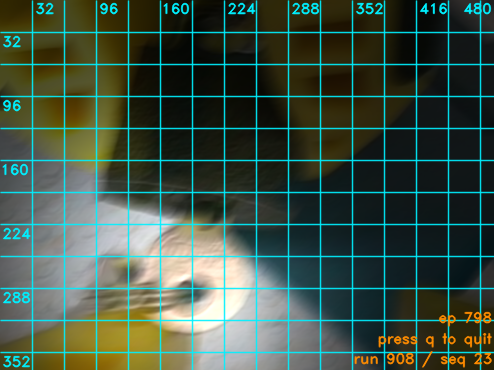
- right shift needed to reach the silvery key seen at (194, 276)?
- No.
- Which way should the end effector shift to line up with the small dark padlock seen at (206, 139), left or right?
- Left!
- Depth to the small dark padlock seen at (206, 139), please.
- Depth: 3 in.
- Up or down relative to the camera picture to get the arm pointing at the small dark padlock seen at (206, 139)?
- Direction: up.
